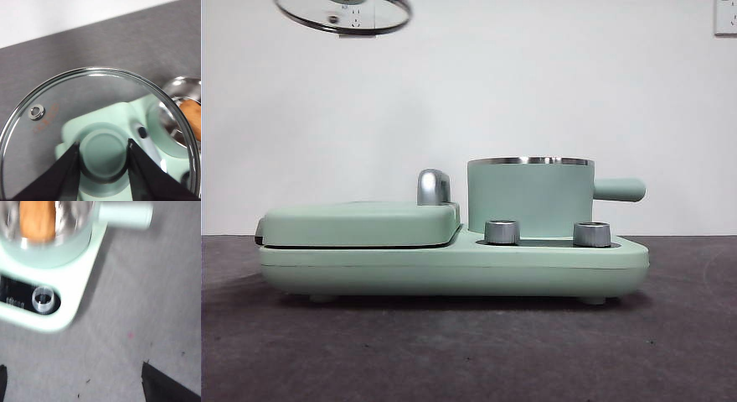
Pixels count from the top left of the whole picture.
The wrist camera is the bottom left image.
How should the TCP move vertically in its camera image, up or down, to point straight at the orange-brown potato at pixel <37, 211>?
up
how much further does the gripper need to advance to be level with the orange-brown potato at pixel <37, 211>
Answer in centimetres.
25.8
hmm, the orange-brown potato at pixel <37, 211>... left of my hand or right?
left
